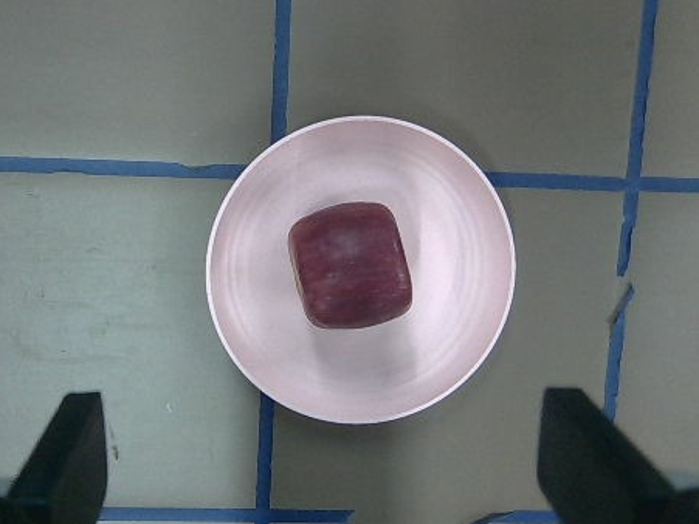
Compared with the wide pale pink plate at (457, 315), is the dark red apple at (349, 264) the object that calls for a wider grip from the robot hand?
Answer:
No.
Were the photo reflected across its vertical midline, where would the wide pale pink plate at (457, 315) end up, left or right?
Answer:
Left.
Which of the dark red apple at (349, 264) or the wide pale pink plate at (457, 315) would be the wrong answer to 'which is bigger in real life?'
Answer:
The dark red apple.
